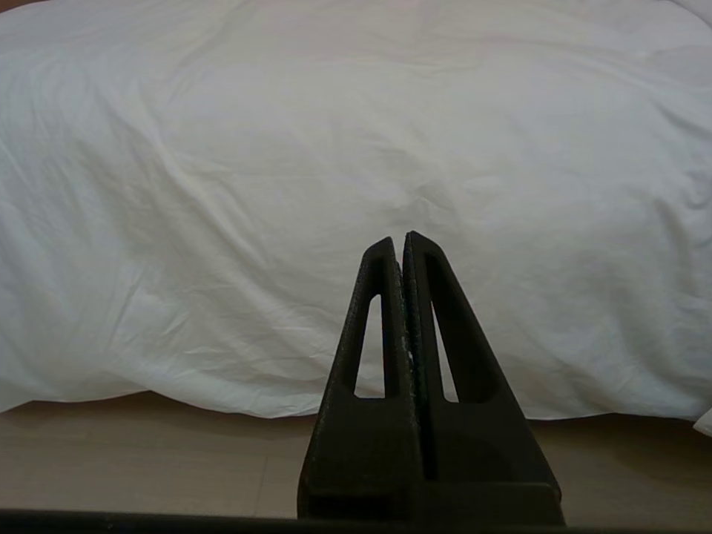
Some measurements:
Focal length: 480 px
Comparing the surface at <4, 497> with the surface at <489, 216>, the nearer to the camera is the surface at <489, 216>.
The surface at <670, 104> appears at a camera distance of 52 cm.
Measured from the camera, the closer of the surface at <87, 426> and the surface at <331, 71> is the surface at <331, 71>.
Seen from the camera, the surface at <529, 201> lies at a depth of 51 cm.
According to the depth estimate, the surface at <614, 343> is 56 cm from the camera.
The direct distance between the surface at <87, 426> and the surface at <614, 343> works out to 85 cm.
